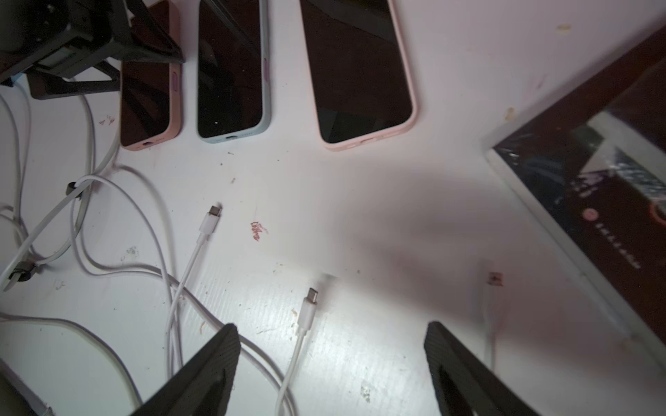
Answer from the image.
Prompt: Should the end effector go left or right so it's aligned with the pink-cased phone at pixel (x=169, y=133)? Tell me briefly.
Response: Left, I think.

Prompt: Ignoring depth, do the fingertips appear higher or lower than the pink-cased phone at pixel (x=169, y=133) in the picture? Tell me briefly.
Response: The fingertips are lower in the picture.

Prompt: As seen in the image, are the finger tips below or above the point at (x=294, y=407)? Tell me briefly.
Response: In the image, the finger tips are above the point at (x=294, y=407).

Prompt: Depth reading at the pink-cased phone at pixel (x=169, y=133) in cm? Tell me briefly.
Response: It's roughly 22.7 centimeters from the lens.

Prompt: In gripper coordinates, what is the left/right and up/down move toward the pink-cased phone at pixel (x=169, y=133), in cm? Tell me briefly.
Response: It's 15.7 centimeters left and 4.5 centimeters up.

